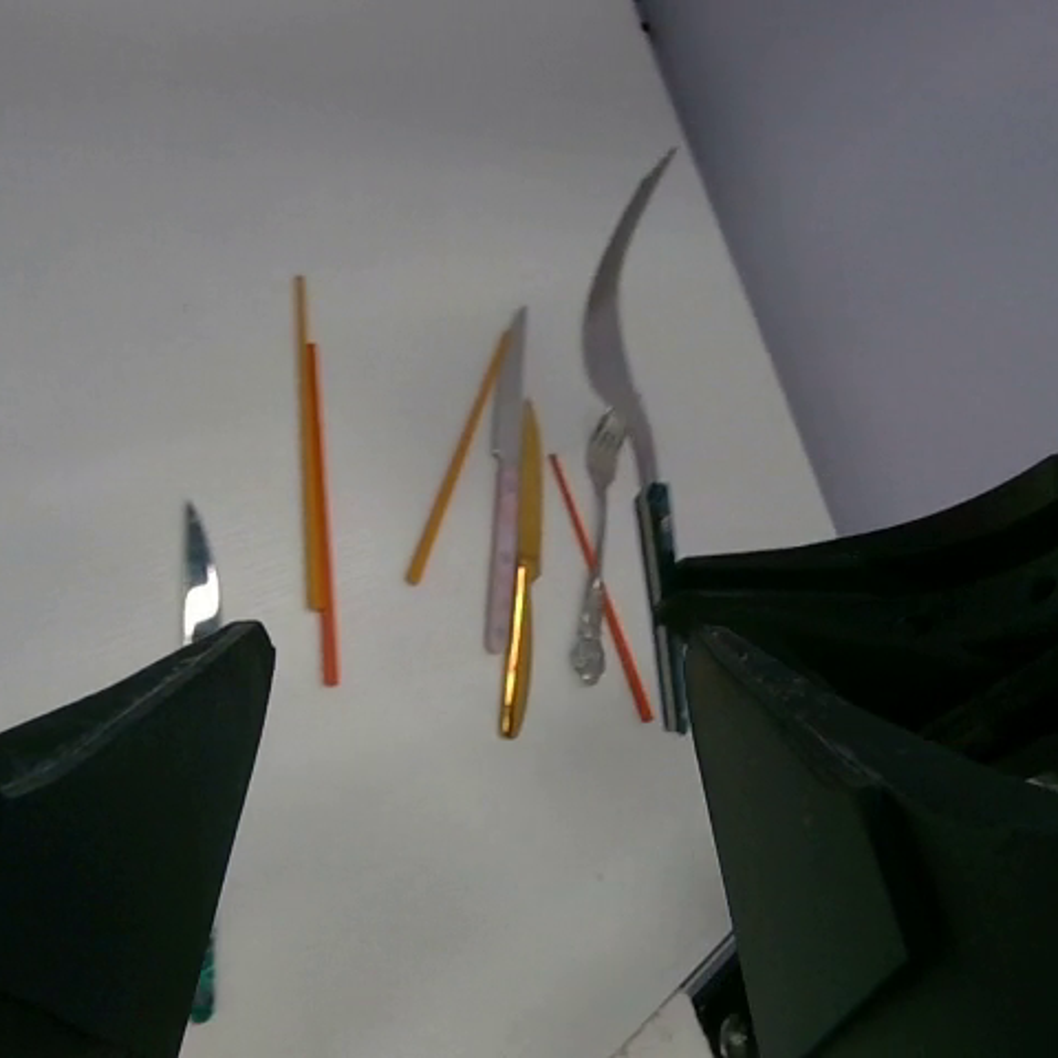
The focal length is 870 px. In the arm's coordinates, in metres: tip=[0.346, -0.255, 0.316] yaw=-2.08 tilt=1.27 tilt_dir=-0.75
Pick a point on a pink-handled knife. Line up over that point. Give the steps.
Pink-handled knife: pixel (503, 494)
Spot straight below the gripper: (92, 742)
Gap right in the picture ≈ 0.212 m
Gap up in the picture ≈ 0.160 m
Picture right, in the arm's axes = (cos(yaw), sin(yaw)) = (cos(-2.08), sin(-2.08)) = (-0.487, -0.873)
Picture up, in the arm's axes = (-sin(yaw), cos(yaw)) = (0.873, -0.487)
Move = gap right × picture right + gap up × picture up = 0.212 × (-0.487, -0.873) + 0.160 × (0.873, -0.487) = (0.036, -0.263) m
Goal = tip + move = (0.346, -0.255) + (0.036, -0.263) = (0.382, -0.518) m
Length of the move = √(0.036² + (-0.263)²) = 0.265 m
Already lined up (within 0.02 m)? 0.265 ≥ 0.02, so no
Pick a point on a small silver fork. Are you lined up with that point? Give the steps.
Small silver fork: pixel (596, 552)
Spot straight below the gripper: (92, 742)
Gap right in the picture ≈ 0.290 m
Gap up in the picture ≈ 0.138 m
Picture right, in the arm's axes = (cos(yaw), sin(yaw)) = (cos(-2.08), sin(-2.08)) = (-0.487, -0.873)
Picture up, in the arm's axes = (-sin(yaw), cos(yaw)) = (0.873, -0.487)
Move = gap right × picture right + gap up × picture up = 0.290 × (-0.487, -0.873) + 0.138 × (0.873, -0.487) = (-0.021, -0.320) m
Goal = tip + move = (0.346, -0.255) + (-0.021, -0.320) = (0.325, -0.575) m
Length of the move = √((-0.021)² + (-0.320)²) = 0.321 m
Lined up (within 0.02 m)? 0.321 ≥ 0.02, so no
